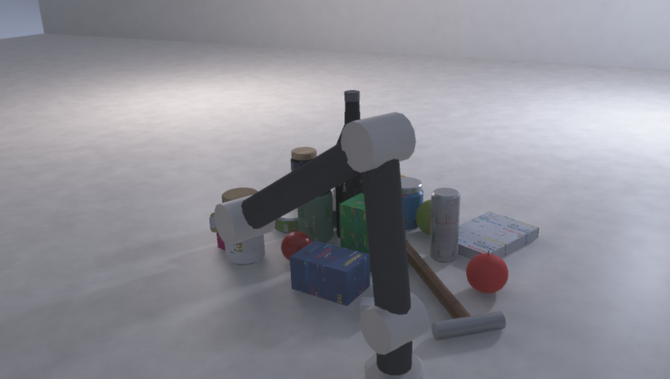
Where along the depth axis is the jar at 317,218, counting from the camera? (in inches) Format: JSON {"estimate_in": 48.5}
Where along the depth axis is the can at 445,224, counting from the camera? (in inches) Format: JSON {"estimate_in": 44.7}
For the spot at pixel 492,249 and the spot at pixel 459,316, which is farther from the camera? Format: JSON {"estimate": "spot at pixel 492,249"}
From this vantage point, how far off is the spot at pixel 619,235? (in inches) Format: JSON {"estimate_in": 49.3}
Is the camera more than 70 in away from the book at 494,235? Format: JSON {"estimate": false}
